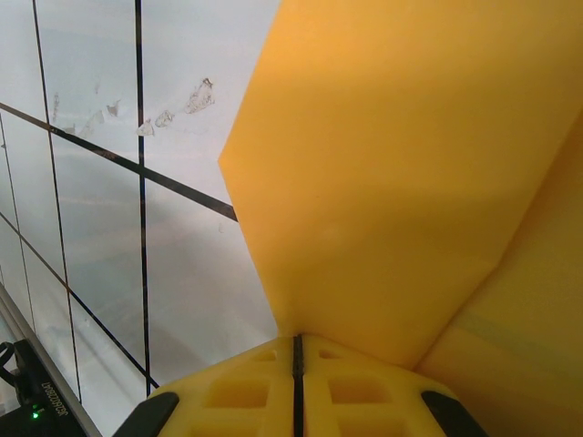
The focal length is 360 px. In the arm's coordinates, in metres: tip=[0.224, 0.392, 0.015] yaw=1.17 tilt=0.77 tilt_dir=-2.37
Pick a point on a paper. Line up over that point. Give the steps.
Paper: at (411, 165)
Where the gripper would land: (304, 351)
Gap right in the image ≈ 0.028 m
Gap up in the image ≈ 0.049 m
Image right, in the arm's axes = (cos(yaw), sin(yaw)) = (cos(1.17), sin(1.17)) = (0.390, 0.921)
Image up, in the arm's axes = (-sin(yaw), cos(yaw)) = (-0.921, 0.390)
Move = gap right × image right + gap up × image up = 0.028 × (0.390, 0.921) + 0.049 × (-0.921, 0.390) = (-0.034, 0.045) m
New position = tip + move = (0.224, 0.392) + (-0.034, 0.045) = (0.190, 0.437) m
Length of the move = √((-0.034)² + 0.045²) = 0.056 m
Lined up before the move (within 0.02 m)? 0.056 ≥ 0.02, so no
